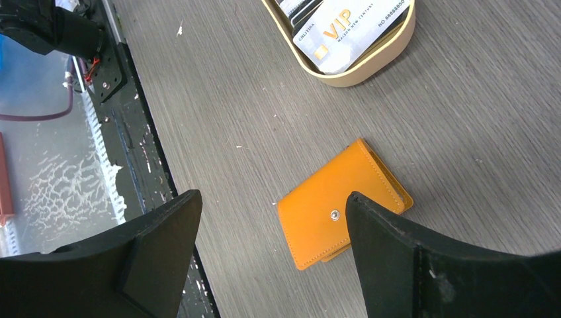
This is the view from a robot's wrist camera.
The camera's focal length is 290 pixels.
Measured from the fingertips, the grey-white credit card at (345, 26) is 16.9 centimetres away.
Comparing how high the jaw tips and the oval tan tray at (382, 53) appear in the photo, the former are lower.
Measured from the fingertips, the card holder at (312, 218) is 11.4 centimetres away.
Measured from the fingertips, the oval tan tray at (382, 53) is 15.0 centimetres away.
